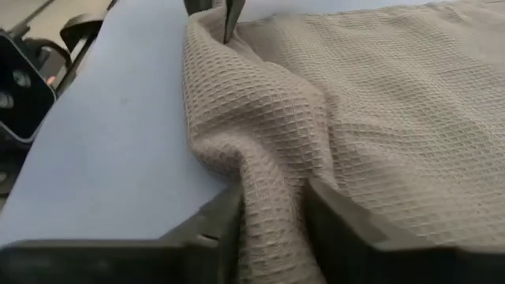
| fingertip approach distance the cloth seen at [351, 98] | 45 millimetres |
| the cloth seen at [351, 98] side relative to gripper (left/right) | Right |
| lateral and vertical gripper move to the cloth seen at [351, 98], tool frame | 43 millimetres to the right, 29 millimetres up |
